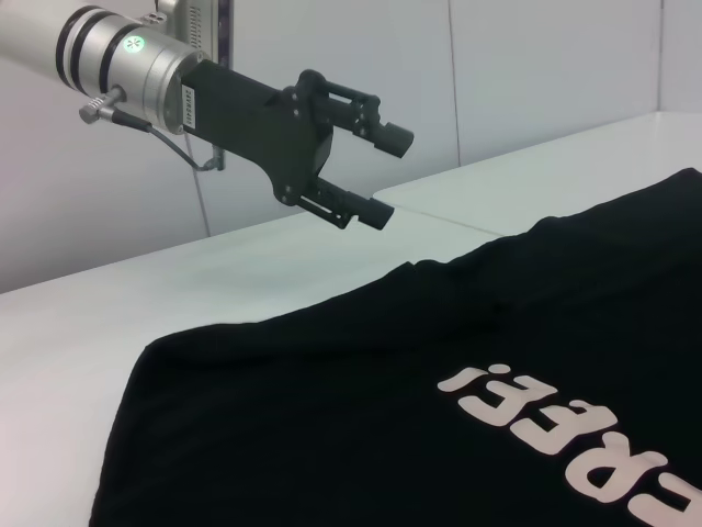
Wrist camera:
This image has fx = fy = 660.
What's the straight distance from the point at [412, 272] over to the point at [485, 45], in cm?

54.4cm

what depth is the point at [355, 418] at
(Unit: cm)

39.2cm

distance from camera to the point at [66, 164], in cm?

77.5cm

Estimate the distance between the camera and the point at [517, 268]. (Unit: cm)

57.5cm

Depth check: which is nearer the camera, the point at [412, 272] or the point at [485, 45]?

the point at [412, 272]

